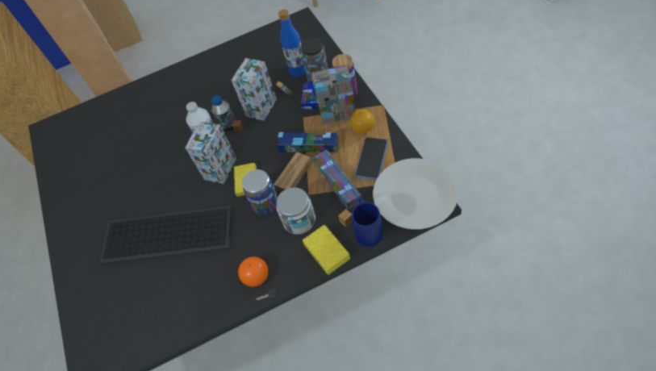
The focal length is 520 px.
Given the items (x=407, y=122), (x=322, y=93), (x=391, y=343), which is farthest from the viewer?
(x=407, y=122)

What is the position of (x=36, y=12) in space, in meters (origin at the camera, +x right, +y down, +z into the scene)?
(-1.280, -0.761, 2.270)

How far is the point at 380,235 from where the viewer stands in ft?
4.293

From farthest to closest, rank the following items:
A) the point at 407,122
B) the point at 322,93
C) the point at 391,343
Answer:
the point at 407,122, the point at 391,343, the point at 322,93

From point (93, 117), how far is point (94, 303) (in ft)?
2.239

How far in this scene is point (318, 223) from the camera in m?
1.385

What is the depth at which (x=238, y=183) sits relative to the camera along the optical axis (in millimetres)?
1464

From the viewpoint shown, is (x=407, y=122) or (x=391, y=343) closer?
(x=391, y=343)

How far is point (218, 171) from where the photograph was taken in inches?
57.19

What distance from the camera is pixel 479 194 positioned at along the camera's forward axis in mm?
2212

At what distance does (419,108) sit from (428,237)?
704mm

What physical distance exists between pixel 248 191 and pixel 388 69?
5.200 ft

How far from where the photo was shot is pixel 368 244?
131.6 cm

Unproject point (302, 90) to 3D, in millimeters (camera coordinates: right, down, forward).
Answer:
(-83, -305, 1662)

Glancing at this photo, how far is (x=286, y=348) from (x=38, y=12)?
70.92 inches

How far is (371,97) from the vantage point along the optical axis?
5.258 feet

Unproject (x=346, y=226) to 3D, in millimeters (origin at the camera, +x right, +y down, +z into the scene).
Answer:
(49, 107, 1365)

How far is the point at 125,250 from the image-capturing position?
140.6cm

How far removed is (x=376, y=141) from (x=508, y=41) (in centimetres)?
155.6

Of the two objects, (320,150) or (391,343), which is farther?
(391,343)

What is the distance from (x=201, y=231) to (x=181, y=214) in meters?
0.089

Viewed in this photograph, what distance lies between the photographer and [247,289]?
1.307 meters

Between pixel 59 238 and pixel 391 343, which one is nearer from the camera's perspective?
pixel 59 238
